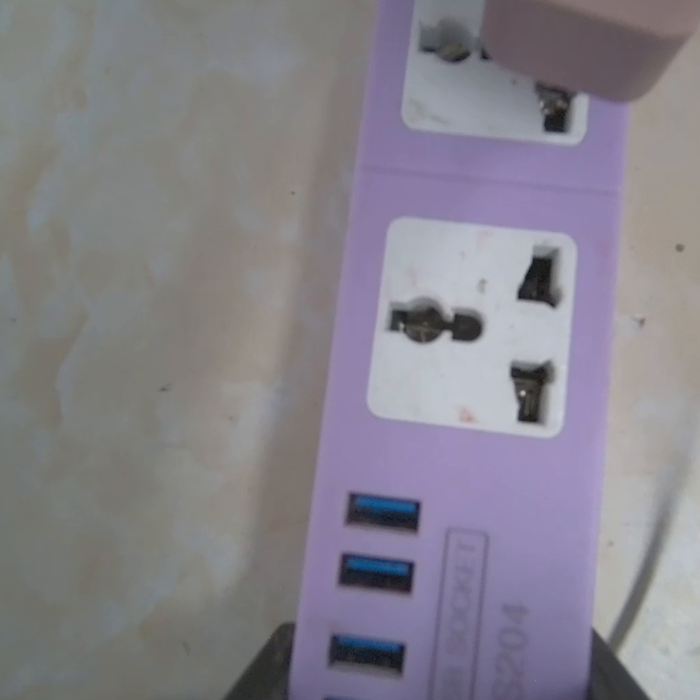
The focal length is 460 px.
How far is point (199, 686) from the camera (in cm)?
9.5
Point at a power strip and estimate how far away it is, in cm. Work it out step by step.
Pixel: (466, 468)
Endpoints: (331, 348), (609, 375)
Size in pixels = sqrt((609 - 331)^2 + (375 - 348)^2) = 279 px
True size ≈ 4.4 cm
Depth = focal length * true size / size in pixels = 460 * 4.4 / 279 = 7.3 cm
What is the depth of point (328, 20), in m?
0.114
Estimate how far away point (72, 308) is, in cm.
10.5
